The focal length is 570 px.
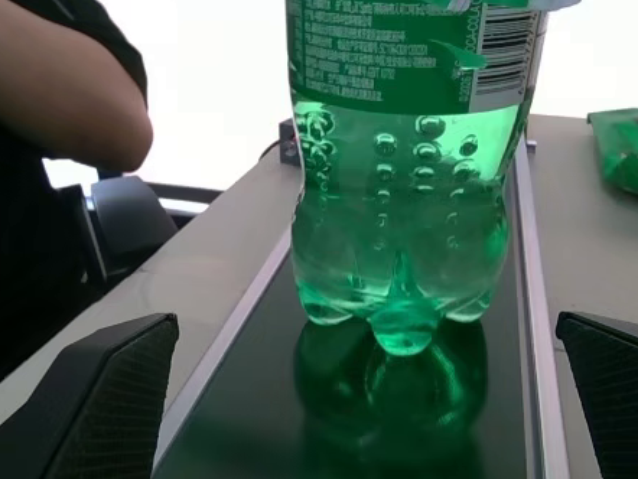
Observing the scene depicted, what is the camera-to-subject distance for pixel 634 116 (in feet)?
1.49

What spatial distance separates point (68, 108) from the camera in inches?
17.91

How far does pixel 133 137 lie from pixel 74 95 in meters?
0.08

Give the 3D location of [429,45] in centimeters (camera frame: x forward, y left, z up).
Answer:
(11.8, -2.2, 3.9)

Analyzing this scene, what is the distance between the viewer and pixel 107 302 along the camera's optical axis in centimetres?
30.1

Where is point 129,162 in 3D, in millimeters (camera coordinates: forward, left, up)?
(555, 183, 74)

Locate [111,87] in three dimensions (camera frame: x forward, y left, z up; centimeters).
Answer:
(48.6, 17.4, 12.8)

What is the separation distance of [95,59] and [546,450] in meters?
0.46

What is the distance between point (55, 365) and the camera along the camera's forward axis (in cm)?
7.3

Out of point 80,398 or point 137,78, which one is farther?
point 137,78

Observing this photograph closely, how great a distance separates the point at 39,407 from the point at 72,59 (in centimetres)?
44.4

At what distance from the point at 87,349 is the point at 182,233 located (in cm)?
29.8

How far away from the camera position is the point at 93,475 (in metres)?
0.07

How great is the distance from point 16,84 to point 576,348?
0.44 m

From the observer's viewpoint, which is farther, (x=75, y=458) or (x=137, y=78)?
(x=137, y=78)

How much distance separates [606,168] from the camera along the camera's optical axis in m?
0.42

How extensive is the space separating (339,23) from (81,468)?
0.320 feet

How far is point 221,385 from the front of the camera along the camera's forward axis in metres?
0.15

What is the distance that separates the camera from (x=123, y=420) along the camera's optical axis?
7.5cm

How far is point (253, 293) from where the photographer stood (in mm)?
185
